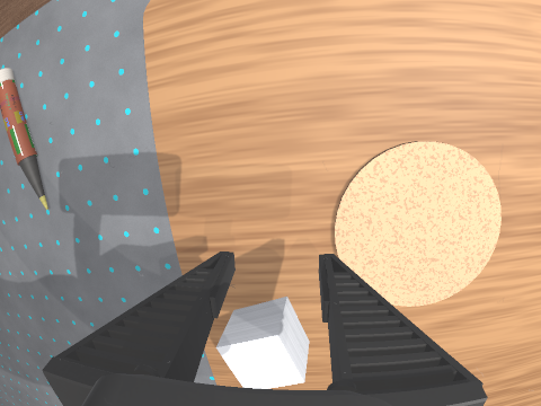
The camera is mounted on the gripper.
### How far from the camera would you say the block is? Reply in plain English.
Roughly 155 mm.

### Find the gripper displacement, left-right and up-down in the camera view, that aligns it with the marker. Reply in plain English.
187 mm left and 60 mm up, then it's aligned.

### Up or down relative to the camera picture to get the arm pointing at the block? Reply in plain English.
Head down to aim at the block.

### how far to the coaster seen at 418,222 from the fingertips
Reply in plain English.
I estimate 81 mm.

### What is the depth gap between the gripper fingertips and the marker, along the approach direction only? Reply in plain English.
54 mm forward.

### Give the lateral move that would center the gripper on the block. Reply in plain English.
8 mm left to line up with the block.

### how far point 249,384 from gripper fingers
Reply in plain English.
About 89 mm from point 249,384.

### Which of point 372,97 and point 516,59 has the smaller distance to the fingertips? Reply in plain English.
Pretty sure it's point 372,97.

